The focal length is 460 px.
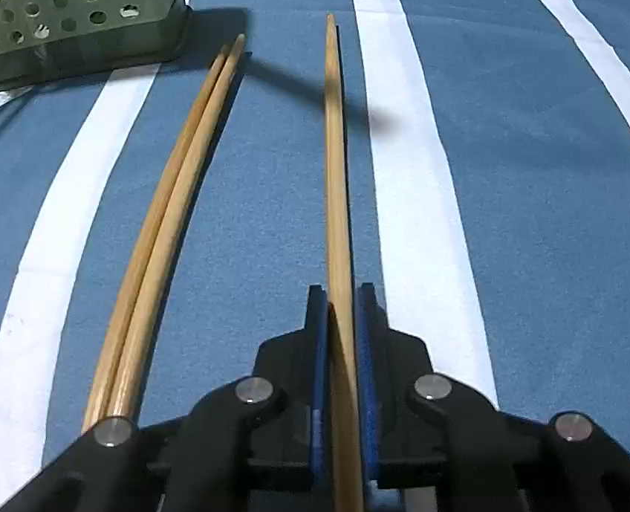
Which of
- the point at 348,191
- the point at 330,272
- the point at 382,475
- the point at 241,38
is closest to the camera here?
the point at 382,475

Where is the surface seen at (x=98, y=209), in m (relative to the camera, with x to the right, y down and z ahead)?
(-0.084, -0.015, 0.162)

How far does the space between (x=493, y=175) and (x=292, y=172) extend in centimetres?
7.7

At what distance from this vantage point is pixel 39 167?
0.177m

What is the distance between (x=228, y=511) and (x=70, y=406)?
0.089 meters

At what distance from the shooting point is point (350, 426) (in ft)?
0.377

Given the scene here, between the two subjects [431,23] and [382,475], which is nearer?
[382,475]

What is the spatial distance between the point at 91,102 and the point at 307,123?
11.3 cm

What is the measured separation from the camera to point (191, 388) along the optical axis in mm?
125

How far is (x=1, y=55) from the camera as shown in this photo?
0.198 meters

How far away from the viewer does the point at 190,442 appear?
70 mm

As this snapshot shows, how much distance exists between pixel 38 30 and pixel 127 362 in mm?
186

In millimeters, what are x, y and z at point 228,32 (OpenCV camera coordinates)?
(-49, -121, 227)

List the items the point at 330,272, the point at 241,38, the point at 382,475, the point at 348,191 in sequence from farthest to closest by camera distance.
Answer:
1. the point at 241,38
2. the point at 348,191
3. the point at 330,272
4. the point at 382,475

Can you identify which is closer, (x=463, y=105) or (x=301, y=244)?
(x=301, y=244)

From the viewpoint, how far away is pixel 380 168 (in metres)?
0.167

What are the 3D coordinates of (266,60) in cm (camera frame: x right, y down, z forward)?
(-2.5, -9.6, 21.0)

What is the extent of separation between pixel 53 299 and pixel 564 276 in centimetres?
17.5

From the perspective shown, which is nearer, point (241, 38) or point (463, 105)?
point (463, 105)

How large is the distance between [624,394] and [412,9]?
0.230 m

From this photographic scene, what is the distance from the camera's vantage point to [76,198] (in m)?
0.166

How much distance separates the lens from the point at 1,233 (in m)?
0.158

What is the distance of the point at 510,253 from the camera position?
0.472 ft
